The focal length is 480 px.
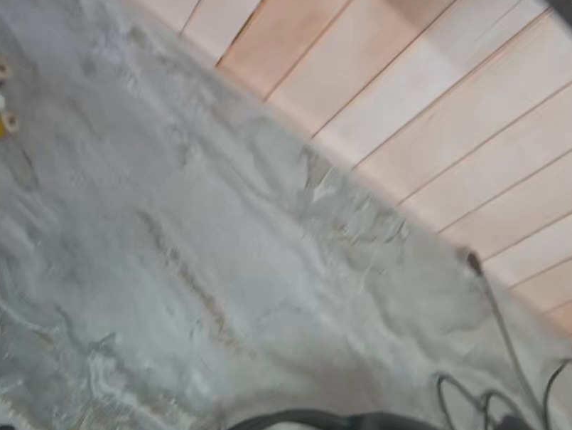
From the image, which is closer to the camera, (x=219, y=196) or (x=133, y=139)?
(x=133, y=139)

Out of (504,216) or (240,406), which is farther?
(504,216)

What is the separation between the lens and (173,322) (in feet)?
1.107

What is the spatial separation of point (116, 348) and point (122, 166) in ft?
0.423

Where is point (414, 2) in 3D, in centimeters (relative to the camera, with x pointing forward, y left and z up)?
(44.2, -11.8, 18.6)

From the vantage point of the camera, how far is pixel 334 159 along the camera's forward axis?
546 millimetres

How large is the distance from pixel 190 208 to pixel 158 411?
143mm

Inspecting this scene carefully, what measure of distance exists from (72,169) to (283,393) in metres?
0.220

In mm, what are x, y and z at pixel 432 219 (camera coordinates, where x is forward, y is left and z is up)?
(630, -184, -4)

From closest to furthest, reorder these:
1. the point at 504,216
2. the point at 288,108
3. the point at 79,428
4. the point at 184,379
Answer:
the point at 79,428
the point at 184,379
the point at 288,108
the point at 504,216

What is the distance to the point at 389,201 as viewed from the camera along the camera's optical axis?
57.7 cm

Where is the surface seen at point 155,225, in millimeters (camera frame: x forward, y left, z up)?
(360, 101, -7)

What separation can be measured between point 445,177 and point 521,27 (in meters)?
0.182

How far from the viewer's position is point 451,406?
481mm

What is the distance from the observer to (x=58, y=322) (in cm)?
29.1

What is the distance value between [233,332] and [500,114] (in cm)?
35.2

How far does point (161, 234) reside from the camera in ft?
1.186

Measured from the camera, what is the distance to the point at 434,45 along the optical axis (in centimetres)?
46.9

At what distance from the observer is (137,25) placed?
17.18 inches

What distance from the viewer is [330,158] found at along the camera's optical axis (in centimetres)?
53.7

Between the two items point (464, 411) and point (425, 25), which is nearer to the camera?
point (425, 25)

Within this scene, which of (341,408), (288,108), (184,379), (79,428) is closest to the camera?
(79,428)

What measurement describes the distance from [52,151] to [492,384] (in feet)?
1.578
